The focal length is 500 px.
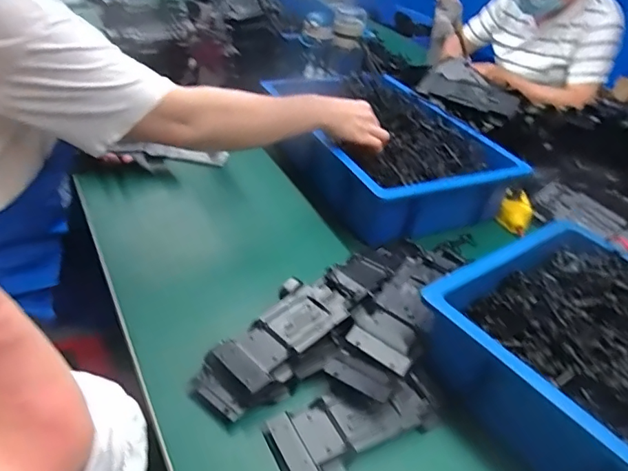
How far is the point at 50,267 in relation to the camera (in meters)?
0.840

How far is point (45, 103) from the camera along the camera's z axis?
2.049ft

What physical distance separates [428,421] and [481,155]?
517 mm

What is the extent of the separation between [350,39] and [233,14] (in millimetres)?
273

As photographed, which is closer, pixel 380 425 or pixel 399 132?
pixel 380 425

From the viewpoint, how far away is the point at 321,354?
59.6 cm

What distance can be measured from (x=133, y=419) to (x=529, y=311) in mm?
442

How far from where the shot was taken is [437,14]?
4.100 ft

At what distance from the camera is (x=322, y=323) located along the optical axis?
58.2 cm

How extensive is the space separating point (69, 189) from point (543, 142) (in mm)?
927

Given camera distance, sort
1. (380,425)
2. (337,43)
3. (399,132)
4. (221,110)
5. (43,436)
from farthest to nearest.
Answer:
(337,43) > (399,132) > (221,110) > (380,425) > (43,436)

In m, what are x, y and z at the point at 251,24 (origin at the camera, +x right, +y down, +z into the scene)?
(-0.141, -0.474, 1.109)

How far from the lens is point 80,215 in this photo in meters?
0.828

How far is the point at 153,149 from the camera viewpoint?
0.876m

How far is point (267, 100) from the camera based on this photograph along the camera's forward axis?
70.2 centimetres

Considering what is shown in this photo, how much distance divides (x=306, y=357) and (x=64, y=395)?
42.3cm

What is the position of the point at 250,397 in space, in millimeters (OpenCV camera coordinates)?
(-69, 175, 540)

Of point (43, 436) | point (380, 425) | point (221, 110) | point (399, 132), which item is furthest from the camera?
point (399, 132)

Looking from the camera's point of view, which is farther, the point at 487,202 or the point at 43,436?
the point at 487,202

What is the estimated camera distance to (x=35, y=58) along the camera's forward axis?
0.583 meters

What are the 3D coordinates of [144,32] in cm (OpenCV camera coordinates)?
(-37.9, -45.2, 108.6)

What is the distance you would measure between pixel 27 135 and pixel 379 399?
0.578 m
